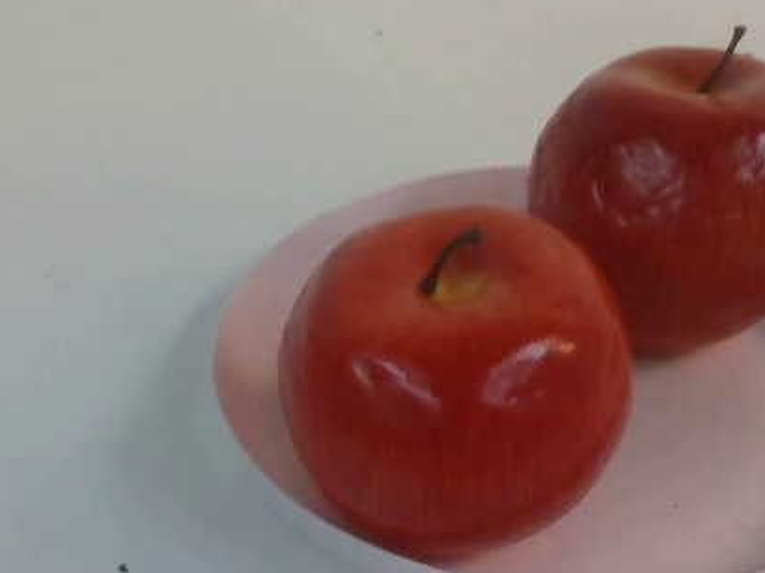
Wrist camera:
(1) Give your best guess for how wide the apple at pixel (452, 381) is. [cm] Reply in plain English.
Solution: The width of the apple at pixel (452, 381) is 7.5cm.
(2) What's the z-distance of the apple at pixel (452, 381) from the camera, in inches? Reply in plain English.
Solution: In this image, the depth of the apple at pixel (452, 381) is roughly 8.9in.
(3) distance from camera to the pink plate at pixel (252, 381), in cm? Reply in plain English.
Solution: Looking through the camera, the pink plate at pixel (252, 381) is about 32.8cm away.
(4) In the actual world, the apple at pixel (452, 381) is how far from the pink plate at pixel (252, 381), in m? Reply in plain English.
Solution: Measured in 3D, the distance from the apple at pixel (452, 381) to the pink plate at pixel (252, 381) is 0.110m.
